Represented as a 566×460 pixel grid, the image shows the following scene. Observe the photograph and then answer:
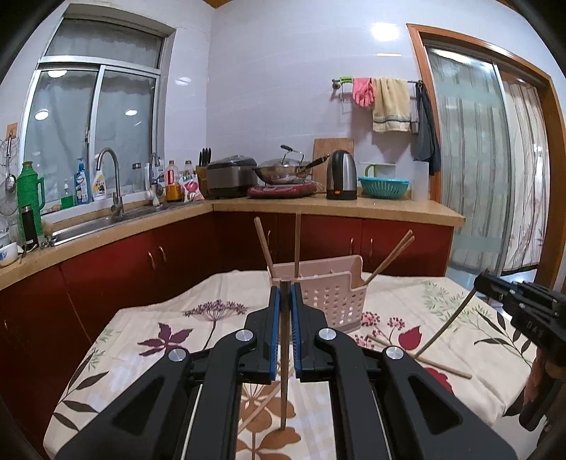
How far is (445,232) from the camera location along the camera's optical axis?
0.647 metres

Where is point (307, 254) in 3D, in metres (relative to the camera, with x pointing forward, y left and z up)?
(0.902, -0.099, -0.069)

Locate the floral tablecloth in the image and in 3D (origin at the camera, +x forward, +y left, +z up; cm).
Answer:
[159, 329], at (40.3, 28.5, -20.7)

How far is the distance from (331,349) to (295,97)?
1551 mm

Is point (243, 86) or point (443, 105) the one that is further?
point (243, 86)

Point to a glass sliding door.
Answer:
(487, 159)

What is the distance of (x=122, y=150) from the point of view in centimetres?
111.8

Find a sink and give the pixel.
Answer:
(88, 226)

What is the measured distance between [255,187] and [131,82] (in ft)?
4.523

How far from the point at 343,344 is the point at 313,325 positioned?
0.74 inches

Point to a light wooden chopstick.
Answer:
(283, 389)

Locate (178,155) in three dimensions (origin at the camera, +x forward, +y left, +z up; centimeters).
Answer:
(140.6, 79.4, 61.9)

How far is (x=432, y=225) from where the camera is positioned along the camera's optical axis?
66.4 cm

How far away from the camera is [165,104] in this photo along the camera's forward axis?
1.186 m

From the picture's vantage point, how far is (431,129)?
2.934 feet

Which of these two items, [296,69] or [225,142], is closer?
[296,69]

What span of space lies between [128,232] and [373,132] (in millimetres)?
1357

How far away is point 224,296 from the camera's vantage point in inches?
23.04

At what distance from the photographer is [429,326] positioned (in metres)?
0.373

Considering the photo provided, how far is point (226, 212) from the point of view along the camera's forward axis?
1.031 m

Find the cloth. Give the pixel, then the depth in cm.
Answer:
(451, 351), 28.8 cm

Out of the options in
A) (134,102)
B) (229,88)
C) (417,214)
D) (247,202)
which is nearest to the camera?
(417,214)

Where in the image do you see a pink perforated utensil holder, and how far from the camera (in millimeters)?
(325, 297), 364 millimeters
